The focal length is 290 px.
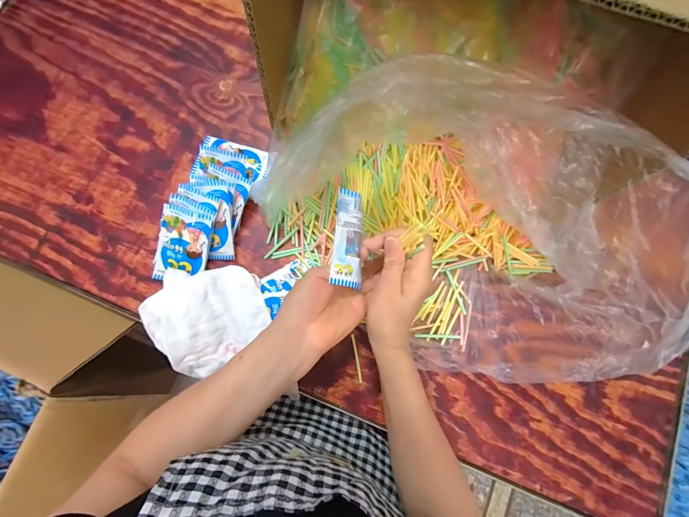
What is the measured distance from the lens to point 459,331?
392 millimetres

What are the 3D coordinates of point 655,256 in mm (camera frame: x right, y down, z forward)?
(299, -2, 282)

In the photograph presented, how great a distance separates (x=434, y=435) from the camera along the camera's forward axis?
0.989ft

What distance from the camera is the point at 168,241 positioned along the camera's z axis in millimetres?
389

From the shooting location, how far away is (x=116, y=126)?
448 mm

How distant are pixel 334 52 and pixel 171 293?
0.36 m

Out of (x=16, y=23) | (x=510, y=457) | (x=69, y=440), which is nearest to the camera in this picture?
(x=69, y=440)

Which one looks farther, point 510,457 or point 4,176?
point 4,176

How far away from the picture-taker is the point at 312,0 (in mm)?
343

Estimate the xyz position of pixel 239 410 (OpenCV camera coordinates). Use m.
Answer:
(-0.100, 0.145, 0.280)

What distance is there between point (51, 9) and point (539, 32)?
0.74m

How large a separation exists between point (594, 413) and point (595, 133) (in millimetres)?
350

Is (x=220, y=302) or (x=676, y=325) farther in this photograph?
(x=220, y=302)

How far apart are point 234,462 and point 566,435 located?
400mm

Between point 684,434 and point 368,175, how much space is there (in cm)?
113.1

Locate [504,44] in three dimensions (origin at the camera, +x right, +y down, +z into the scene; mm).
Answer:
(177, -237, 325)

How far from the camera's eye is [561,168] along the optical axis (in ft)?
0.98

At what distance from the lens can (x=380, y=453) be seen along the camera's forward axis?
1.223ft

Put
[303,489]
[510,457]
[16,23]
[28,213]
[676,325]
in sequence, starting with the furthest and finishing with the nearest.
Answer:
[16,23] > [28,213] > [510,457] > [676,325] > [303,489]

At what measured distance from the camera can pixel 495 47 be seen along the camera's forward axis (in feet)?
1.06

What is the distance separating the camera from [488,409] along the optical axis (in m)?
0.38

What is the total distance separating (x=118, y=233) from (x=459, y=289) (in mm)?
480

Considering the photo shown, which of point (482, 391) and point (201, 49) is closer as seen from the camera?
point (482, 391)
